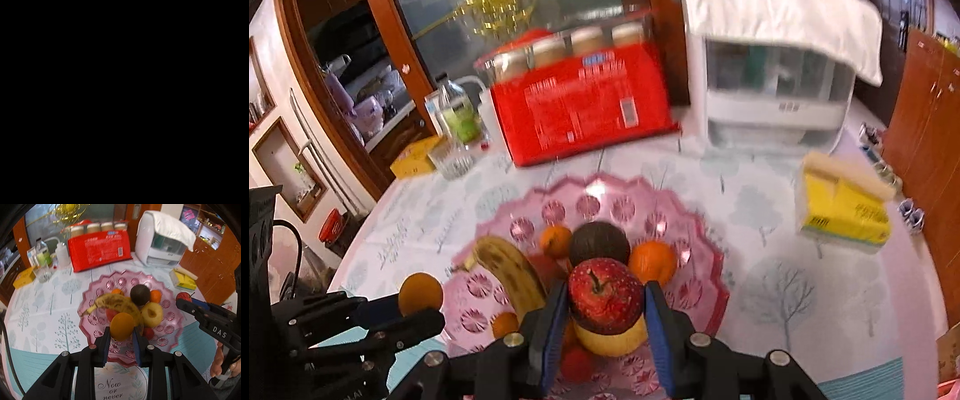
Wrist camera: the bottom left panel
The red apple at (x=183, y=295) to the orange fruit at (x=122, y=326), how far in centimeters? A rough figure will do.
12
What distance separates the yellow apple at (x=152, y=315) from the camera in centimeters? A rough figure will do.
23
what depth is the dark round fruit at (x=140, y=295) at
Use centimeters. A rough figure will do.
23
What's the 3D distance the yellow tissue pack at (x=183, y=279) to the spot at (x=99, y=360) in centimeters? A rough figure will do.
45
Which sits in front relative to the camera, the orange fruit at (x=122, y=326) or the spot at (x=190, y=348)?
orange fruit at (x=122, y=326)
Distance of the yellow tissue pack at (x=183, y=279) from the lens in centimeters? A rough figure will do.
35
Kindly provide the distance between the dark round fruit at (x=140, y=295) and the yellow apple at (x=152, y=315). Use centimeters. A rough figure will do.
6
